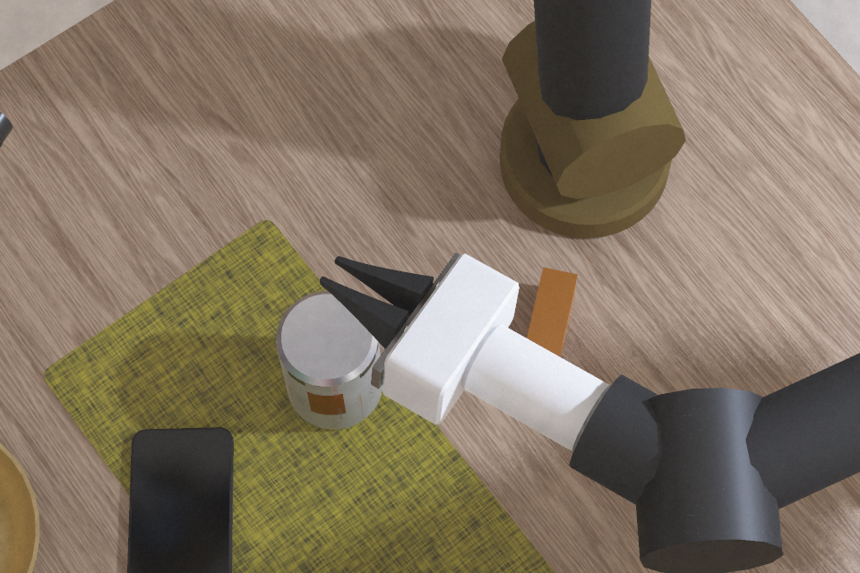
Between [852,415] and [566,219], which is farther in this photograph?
[566,219]

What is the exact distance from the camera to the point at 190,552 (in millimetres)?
1473

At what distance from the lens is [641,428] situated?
42.64 inches

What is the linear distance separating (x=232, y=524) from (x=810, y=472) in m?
0.549

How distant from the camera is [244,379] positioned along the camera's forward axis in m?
1.532

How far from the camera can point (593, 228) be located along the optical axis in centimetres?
155.1

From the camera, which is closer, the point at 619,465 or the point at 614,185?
the point at 619,465

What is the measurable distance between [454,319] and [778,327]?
0.497 meters

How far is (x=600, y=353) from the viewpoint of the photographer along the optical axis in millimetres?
1537

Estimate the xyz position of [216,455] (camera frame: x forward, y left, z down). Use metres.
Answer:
(1.501, 0.162, 0.128)

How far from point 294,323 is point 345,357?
4.6cm

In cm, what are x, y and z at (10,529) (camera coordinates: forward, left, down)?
(147.5, 31.4, 18.2)

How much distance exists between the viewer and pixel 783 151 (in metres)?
1.599

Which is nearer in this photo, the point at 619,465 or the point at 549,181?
the point at 619,465

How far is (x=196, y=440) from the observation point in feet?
4.938

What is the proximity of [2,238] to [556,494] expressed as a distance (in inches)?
19.19

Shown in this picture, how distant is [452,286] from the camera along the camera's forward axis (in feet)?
3.704
